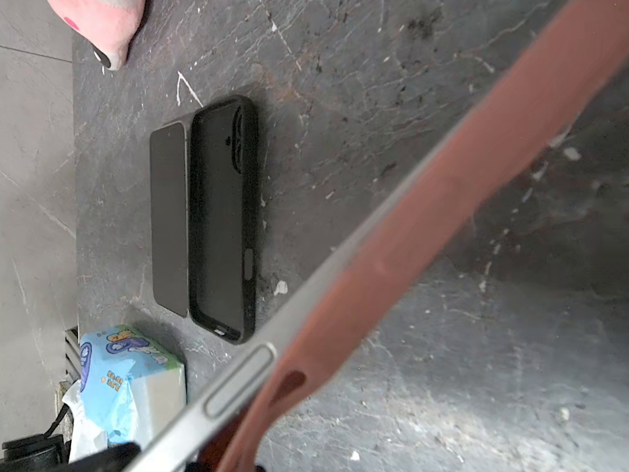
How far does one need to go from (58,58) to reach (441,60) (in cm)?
66.6

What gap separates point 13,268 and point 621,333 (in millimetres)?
719

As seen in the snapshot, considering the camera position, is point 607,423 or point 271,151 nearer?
point 607,423

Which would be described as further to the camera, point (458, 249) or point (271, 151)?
point (271, 151)

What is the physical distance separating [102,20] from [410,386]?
1.145ft

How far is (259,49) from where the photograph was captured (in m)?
0.241

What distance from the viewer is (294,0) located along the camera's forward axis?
220 mm

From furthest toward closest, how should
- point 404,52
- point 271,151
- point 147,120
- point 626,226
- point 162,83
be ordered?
point 147,120
point 162,83
point 271,151
point 404,52
point 626,226

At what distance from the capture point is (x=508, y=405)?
15.4cm

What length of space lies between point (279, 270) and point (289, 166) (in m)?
0.057

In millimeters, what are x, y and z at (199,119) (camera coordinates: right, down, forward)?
(-87, -81, 283)

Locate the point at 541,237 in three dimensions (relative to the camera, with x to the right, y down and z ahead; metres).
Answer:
(0.071, 0.001, 0.147)

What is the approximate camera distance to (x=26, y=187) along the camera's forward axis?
565mm

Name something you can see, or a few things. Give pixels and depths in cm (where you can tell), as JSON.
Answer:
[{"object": "black case", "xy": [222, 211], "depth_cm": 27.0}, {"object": "dark handset", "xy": [168, 217], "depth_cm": 31.5}, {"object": "reddish-brown phone case", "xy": [477, 169]}]

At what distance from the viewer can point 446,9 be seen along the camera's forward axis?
166 millimetres

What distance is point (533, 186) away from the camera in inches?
5.85

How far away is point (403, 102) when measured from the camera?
17.9 cm

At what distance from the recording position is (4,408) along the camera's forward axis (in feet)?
1.818
